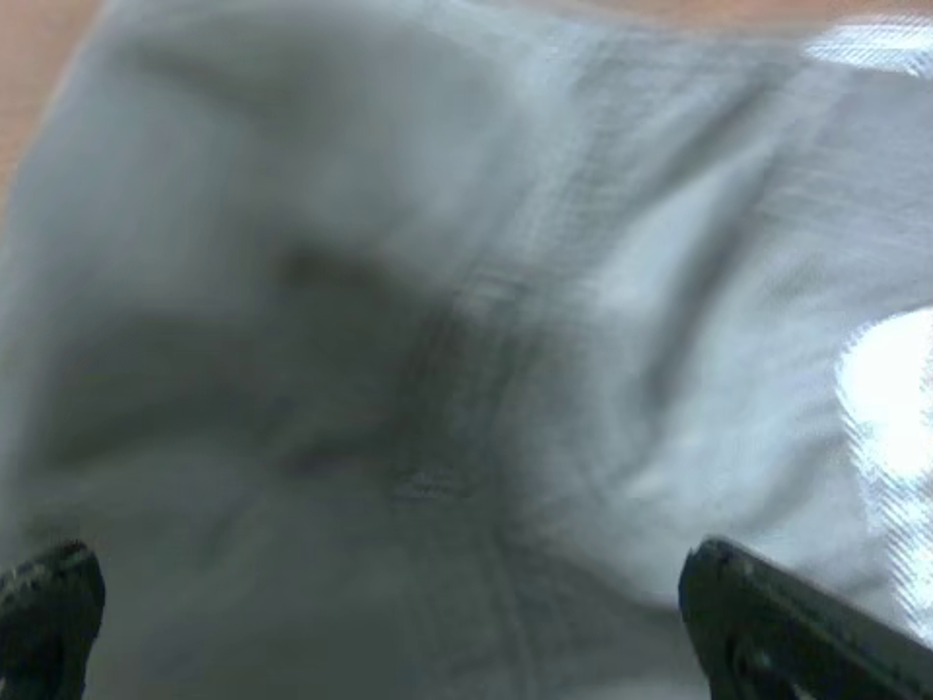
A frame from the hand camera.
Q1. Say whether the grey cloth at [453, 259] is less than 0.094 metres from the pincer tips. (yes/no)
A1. No.

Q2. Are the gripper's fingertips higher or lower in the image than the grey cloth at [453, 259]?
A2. Lower.

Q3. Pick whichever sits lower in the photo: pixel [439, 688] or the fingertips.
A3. Pixel [439, 688].

